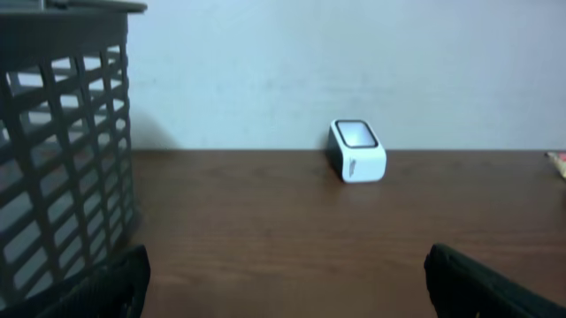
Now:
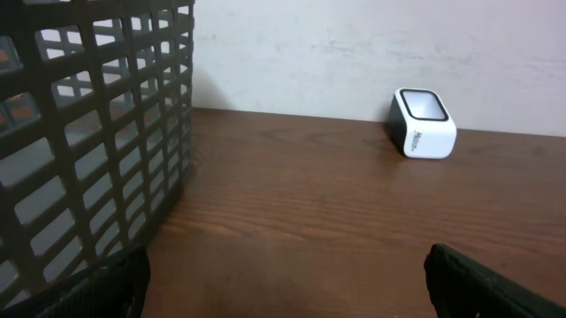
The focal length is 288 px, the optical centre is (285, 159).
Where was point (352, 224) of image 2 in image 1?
[298, 255]
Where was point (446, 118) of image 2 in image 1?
[376, 145]
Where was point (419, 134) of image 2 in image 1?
[354, 161]
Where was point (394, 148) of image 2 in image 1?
[335, 175]
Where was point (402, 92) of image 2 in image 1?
[337, 123]
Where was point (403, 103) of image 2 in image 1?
[338, 134]
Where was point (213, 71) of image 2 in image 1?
[155, 113]
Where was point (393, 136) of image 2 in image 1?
[332, 163]
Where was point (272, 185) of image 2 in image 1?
[220, 224]
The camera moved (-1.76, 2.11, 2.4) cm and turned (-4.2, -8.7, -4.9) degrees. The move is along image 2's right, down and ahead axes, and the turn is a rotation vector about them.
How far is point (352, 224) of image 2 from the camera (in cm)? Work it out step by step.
Match in image 1: (298, 255)
Lens distortion: small
Without the rotation = (298, 255) rotated by (4.2, 8.7, 4.9) degrees = (334, 236)
Shift in x = 334 - 352 = -18 px
Pixels from centre = 334 - 285 = 49 px
Depth = (focal length × move right - pixels from centre × move ahead) / shift = (288 × (-1.76) - 49 × 2.4) / (-18) = (-506.88 - 117.6) / (-18) = -624.48 / (-18) = 34.7 cm
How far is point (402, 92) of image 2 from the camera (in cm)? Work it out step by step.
Match in image 1: (337, 123)
Lens distortion: small
Without the rotation = (337, 123) rotated by (4.2, 8.7, 4.9) degrees = (389, 106)
Shift in y = 106 - 92 = 14 px
Pixels from centre = 106 - 159 = -53 px
Depth = (focal length × move down - pixels from centre × move ahead) / shift = (288 × 2.11 - (-53) × 2.4) / 14 = (607.68 - (-127.2)) / 14 = 734.88 / 14 = 52.5 cm
